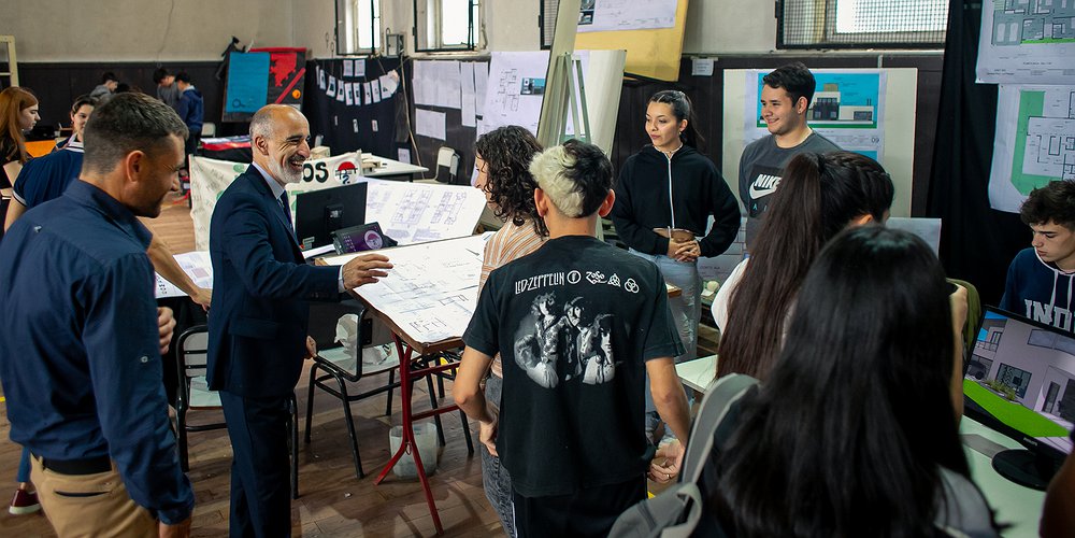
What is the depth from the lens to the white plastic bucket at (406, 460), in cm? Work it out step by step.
Edges: (415, 422), (415, 478)
Actual size across the line of sight ≈ 24.7 cm
Size in the image = 478 − 422 = 56 px
Focal length ≈ 850 px
Depth = focal length × actual size / size in the image = 850 × 24.7 / 56 = 374.9 cm
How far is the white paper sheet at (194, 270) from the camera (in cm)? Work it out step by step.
Edges: (156, 274), (213, 274)
Actual size across the line of sight ≈ 27.2 cm
Size in the image = 213 − 156 = 57 px
Depth = focal length × actual size / size in the image = 850 × 27.2 / 57 = 405.6 cm
